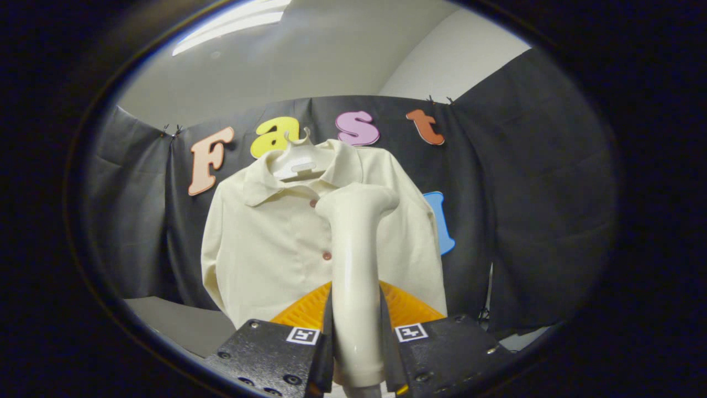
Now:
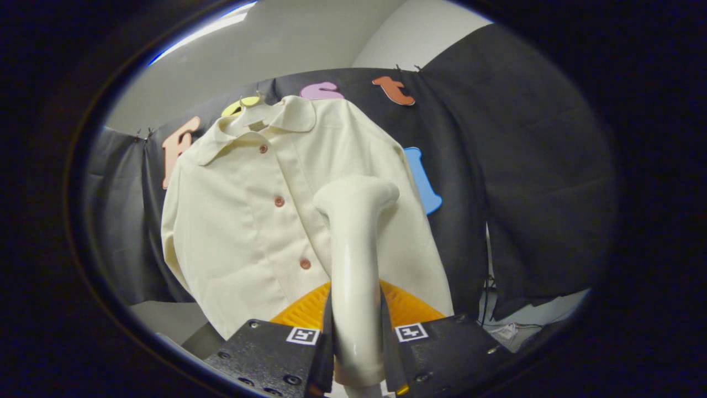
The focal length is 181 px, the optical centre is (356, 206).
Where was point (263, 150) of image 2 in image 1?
[313, 204]
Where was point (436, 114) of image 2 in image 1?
[462, 155]
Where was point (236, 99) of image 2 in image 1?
[272, 116]
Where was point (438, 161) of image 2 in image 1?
[457, 204]
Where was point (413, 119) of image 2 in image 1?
[441, 159]
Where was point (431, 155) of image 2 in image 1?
[452, 199]
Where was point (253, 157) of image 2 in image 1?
[303, 210]
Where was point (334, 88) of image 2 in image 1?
[370, 120]
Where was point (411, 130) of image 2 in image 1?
[437, 173]
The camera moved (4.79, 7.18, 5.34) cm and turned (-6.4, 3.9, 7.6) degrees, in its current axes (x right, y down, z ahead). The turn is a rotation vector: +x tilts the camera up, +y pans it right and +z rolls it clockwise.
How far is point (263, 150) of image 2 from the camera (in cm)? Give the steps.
Same point in image 1: (313, 204)
Lens distortion: too large to triangulate
Depth by eye ≈ 23.9 cm
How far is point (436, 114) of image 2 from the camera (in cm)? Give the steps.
Same point in image 1: (462, 155)
Lens distortion: too large to triangulate
Depth by eye ≈ 76.5 cm
